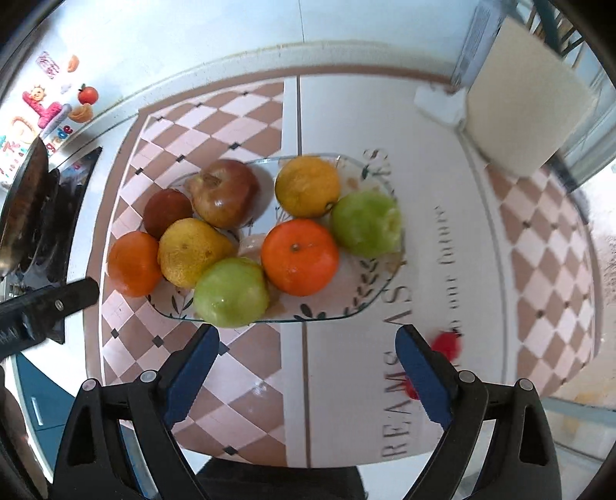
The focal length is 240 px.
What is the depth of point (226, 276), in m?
0.16
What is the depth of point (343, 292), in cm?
20.4
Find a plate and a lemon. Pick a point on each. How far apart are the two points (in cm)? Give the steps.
Plate: at (360, 280), depth ≈ 20.7 cm
Lemon: at (307, 188), depth ≈ 18.3 cm
Difference in the image plane ≈ 8.9 cm
Depth difference = 20.7 − 18.3 = 2.4 cm
Distance = √(difference in the image plane² + depth difference²) = √(8.9² + 2.4²) = 9.2 cm
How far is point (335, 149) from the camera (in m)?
0.26
